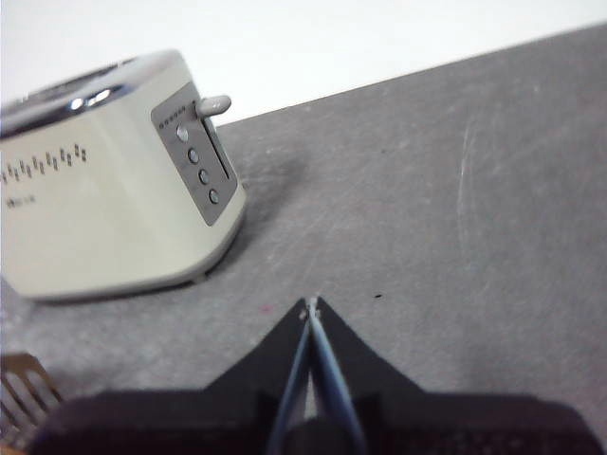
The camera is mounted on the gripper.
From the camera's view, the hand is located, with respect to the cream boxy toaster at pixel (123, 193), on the right.
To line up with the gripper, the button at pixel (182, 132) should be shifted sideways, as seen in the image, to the right.
